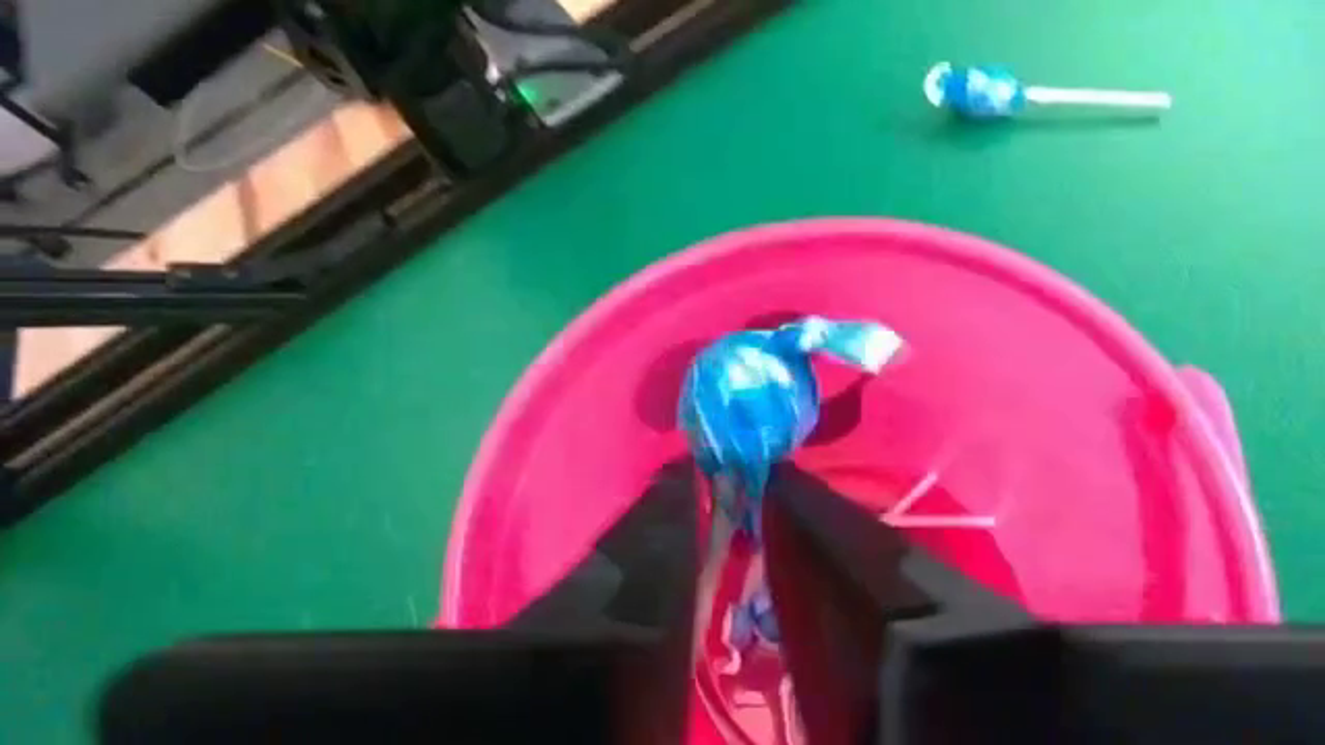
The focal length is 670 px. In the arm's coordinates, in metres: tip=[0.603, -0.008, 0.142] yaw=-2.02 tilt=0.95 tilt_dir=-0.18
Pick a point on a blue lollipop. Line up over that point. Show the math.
Blue lollipop: pixel (750, 400)
Spot straight below the gripper: (848, 634)
Gap right in the image ≈ 0.002 m
Gap up in the image ≈ 0.019 m
Image right, in the arm's axes = (cos(yaw), sin(yaw)) = (cos(-2.02), sin(-2.02)) = (-0.434, -0.901)
Image up, in the arm's axes = (-sin(yaw), cos(yaw)) = (0.901, -0.434)
Move = gap right × image right + gap up × image up = 0.002 × (-0.434, -0.901) + 0.019 × (0.901, -0.434) = (0.016, -0.010) m
New position = tip + move = (0.603, -0.008) + (0.016, -0.010) = (0.619, -0.018) m
Distance to move = √(0.016² + (-0.010)²) = 0.019 m
Already lined up (within 0.02 m)? 0.019 < 0.02, so yes
